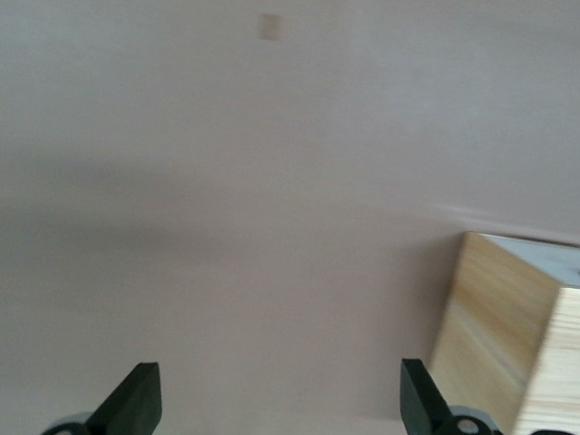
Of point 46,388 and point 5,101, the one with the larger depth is point 46,388.
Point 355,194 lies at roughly 55.3 cm from the camera.
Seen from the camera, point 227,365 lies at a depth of 61.0 cm.
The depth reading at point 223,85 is 51.3 cm.
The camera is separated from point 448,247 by 57.7 cm.
